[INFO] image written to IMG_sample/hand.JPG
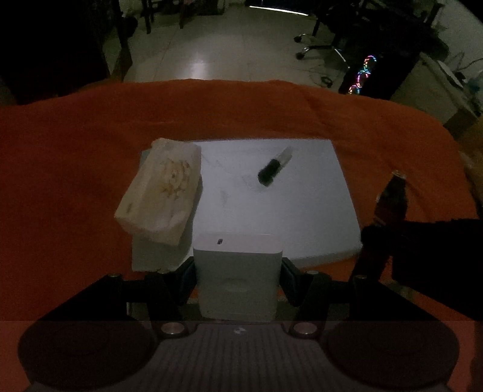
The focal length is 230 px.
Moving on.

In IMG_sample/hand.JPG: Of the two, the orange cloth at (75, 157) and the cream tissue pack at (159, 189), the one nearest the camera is the cream tissue pack.
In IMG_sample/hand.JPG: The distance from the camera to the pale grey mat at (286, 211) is 34.4 cm.
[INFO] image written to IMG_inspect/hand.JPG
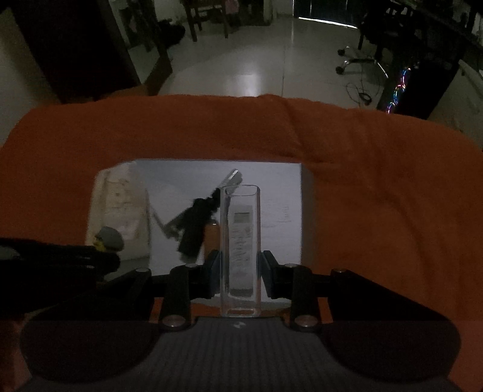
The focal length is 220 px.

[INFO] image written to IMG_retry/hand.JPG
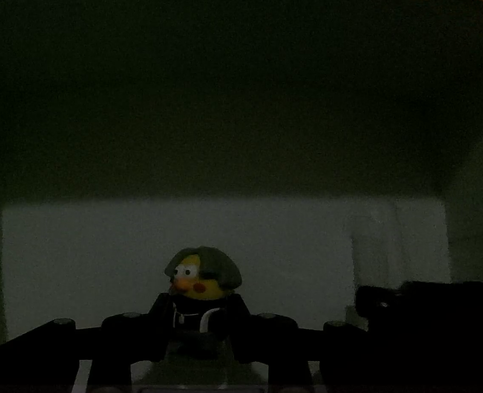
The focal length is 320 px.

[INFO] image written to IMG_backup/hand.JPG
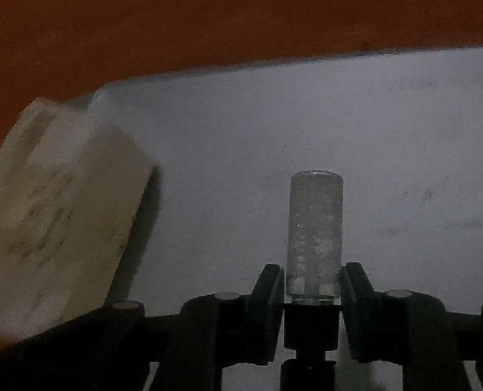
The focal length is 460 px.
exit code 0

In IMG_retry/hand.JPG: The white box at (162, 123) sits 17.4 cm from the camera.
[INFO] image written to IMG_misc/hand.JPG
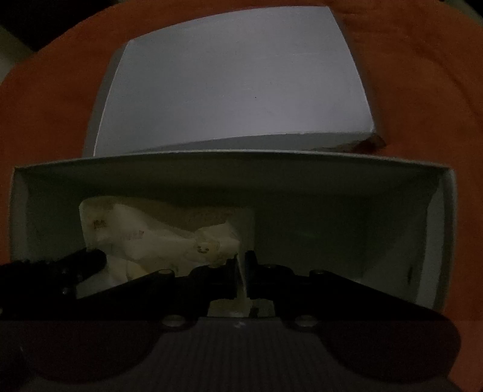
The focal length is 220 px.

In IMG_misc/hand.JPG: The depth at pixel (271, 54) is 22.7 cm.
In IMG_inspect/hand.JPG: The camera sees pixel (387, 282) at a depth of 30.3 cm.
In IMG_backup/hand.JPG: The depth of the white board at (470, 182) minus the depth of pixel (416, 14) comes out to -6.1 cm.
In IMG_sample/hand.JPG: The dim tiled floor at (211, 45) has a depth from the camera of 131.1 cm.
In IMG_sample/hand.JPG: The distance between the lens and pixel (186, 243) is 32.1 cm.
